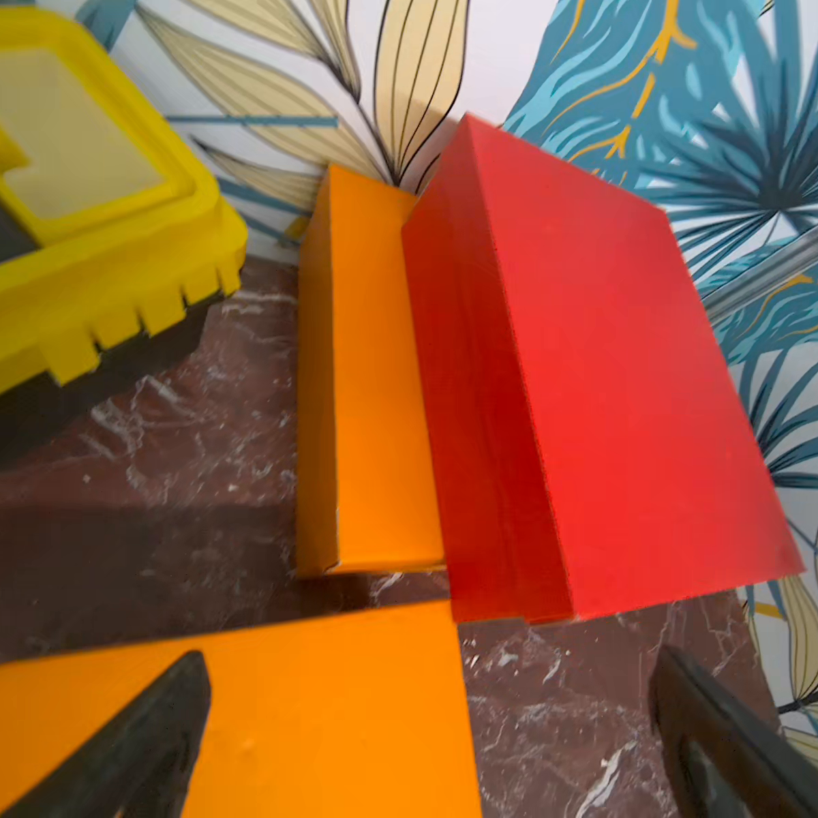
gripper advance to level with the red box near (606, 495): 0.155 m
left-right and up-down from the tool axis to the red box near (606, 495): Right by 0.103 m, down by 0.076 m
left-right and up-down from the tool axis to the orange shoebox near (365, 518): Left by 0.044 m, down by 0.116 m
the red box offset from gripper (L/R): Right by 0.103 m
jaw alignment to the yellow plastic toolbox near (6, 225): Left by 0.199 m, up by 0.062 m
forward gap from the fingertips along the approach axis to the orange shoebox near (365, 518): 0.185 m
